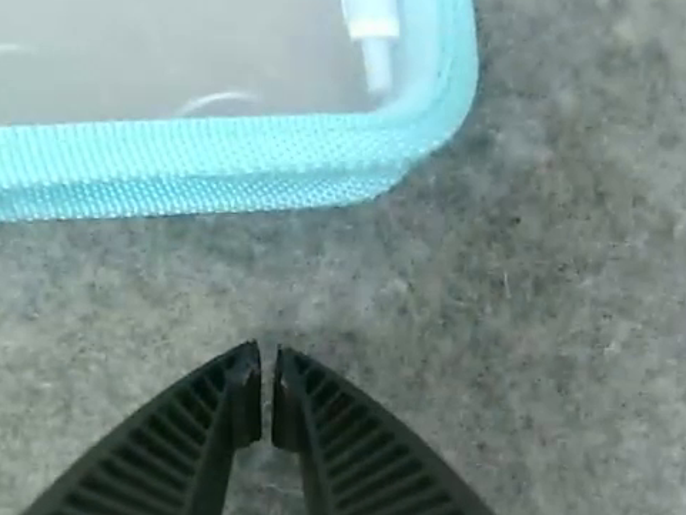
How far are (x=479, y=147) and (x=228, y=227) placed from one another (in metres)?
0.06

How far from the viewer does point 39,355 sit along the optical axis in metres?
0.13

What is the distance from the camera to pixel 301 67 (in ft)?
0.48

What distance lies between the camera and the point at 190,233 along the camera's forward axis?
13.8 cm

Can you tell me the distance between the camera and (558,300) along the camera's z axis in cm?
14.9

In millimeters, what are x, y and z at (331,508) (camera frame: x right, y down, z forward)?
(-2, 35, 89)

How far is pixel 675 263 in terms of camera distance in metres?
0.15

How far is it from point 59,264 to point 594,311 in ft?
0.39

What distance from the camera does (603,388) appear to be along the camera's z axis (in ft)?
0.49

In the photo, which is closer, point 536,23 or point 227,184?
point 227,184

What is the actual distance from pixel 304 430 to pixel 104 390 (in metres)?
0.05

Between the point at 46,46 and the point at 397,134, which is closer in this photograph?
the point at 397,134

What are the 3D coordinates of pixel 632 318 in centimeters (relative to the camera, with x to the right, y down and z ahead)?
(6.7, 1.4, 15.1)

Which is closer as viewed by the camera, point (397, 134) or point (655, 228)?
point (397, 134)

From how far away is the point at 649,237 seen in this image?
0.508 ft

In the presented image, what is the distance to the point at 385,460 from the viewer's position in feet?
0.32

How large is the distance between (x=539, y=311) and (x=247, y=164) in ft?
0.26

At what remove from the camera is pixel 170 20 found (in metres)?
0.14

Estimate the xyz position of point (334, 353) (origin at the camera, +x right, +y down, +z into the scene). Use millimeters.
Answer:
(-2, 21, 139)

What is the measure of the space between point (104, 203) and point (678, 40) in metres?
0.14
